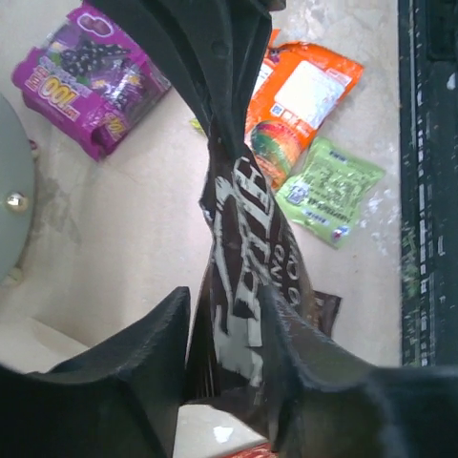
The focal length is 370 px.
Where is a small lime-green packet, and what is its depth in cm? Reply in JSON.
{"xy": [322, 197], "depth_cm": 40.5}
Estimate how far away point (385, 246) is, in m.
0.402
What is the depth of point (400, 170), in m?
0.414
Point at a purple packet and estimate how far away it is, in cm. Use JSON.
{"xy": [91, 80], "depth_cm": 40.0}
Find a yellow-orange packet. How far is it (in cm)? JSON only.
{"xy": [304, 78], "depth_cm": 41.1}
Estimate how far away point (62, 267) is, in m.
0.432
